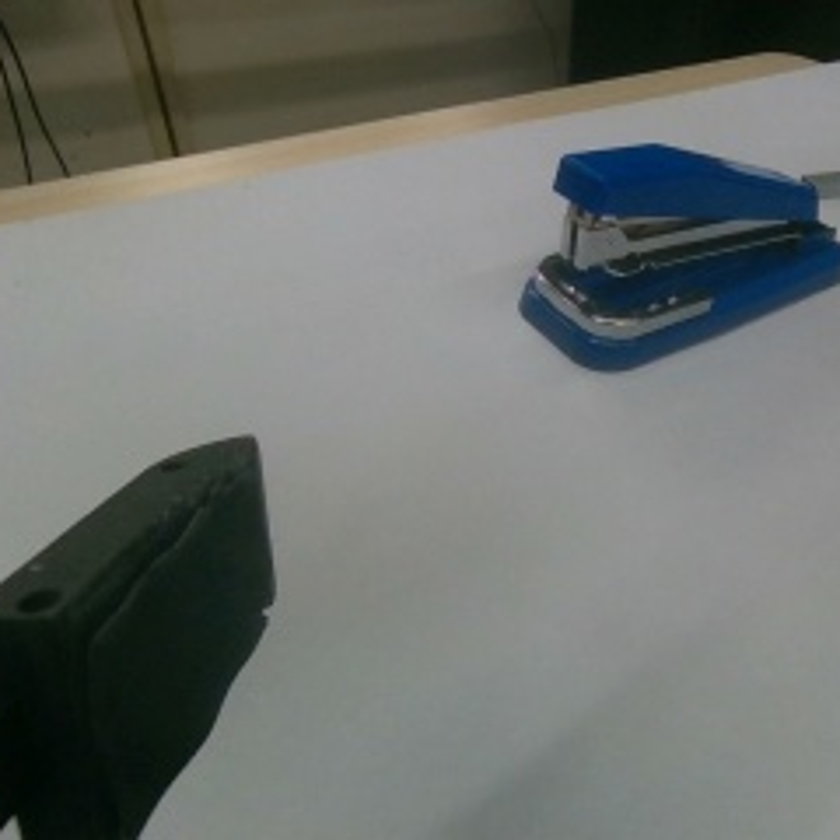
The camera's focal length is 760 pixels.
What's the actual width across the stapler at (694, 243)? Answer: 6.6 centimeters
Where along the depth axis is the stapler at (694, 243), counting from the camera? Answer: 27.2 centimeters
